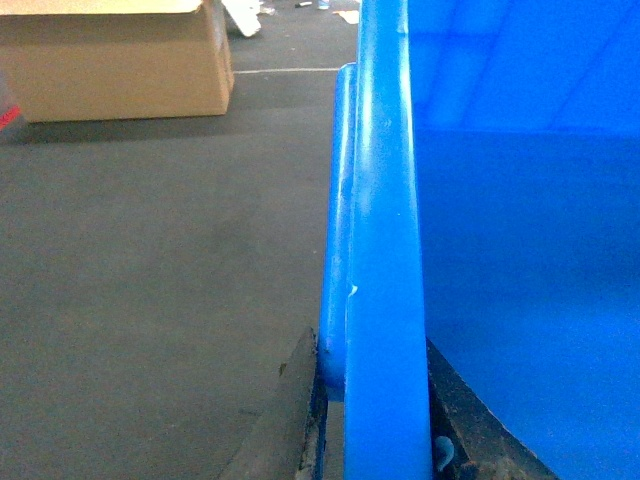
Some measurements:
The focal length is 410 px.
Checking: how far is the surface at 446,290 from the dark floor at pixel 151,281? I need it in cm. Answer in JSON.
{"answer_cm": 41.7}
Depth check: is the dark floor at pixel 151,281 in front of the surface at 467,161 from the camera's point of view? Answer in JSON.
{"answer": false}
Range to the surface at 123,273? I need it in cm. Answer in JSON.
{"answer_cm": 54.3}
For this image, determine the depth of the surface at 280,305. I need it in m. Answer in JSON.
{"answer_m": 0.492}
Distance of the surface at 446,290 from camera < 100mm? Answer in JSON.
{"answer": false}
